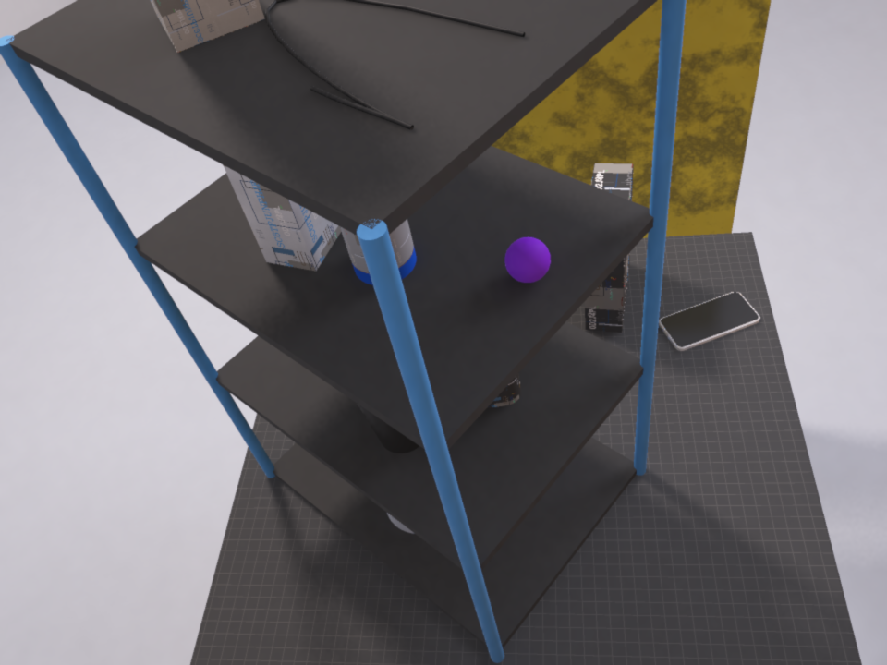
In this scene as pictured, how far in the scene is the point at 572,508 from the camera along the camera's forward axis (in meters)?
1.06

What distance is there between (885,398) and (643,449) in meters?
1.31

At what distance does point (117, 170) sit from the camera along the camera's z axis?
319.8cm

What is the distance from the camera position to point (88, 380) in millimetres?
2480

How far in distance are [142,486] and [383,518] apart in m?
1.34

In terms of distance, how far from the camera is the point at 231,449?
2.23 metres

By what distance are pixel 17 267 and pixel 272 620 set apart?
236.4cm

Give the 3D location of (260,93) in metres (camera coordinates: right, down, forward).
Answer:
(-0.125, -0.163, 0.542)

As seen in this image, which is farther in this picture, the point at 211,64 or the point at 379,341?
the point at 379,341

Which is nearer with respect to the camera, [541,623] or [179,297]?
[541,623]

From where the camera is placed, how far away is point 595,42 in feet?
1.73

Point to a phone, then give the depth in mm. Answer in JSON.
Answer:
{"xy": [709, 320], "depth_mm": 1234}

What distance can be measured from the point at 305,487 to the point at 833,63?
272.8cm

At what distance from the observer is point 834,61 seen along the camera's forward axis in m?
2.95

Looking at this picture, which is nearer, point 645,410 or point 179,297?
point 645,410

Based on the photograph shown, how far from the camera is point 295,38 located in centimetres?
58.4

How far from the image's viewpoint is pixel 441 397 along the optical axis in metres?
0.64

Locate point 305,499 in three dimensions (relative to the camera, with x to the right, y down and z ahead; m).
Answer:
(-0.198, 0.239, 1.140)
